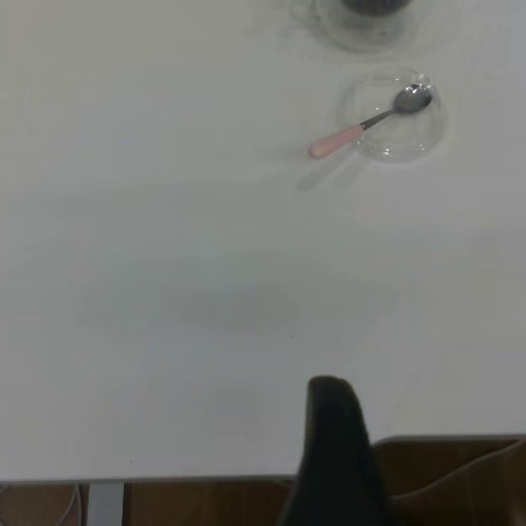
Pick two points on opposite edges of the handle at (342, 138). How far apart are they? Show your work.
Actual size ≈ 5.2 cm
Opposite edges: (310, 155), (363, 128)
Apparent size = √((363 - 310)² + (155 - 128)²) = 59 px
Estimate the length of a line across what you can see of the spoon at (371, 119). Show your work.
Actual size ≈ 12.0 cm
Opposite edges: (309, 150), (429, 91)
Apparent size = √((429 - 309)² + (150 - 91)²) = 134 px
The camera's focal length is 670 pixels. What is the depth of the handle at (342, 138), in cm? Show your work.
Depth = focal length × actual size / apparent size = 670 × 5.2 / 59 = 59.1 cm
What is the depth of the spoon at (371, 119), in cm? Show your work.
Depth = focal length × actual size / apparent size = 670 × 12.0 / 134 = 60.0 cm
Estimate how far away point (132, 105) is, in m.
0.589
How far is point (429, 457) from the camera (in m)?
1.129
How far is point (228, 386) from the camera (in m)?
0.481
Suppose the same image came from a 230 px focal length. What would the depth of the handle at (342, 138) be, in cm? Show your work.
Depth = focal length × actual size / apparent size = 230 × 5.2 / 59 = 20.3 cm
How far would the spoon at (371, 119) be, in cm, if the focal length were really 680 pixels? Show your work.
Depth = focal length × actual size / apparent size = 680 × 12.0 / 134 = 60.9 cm
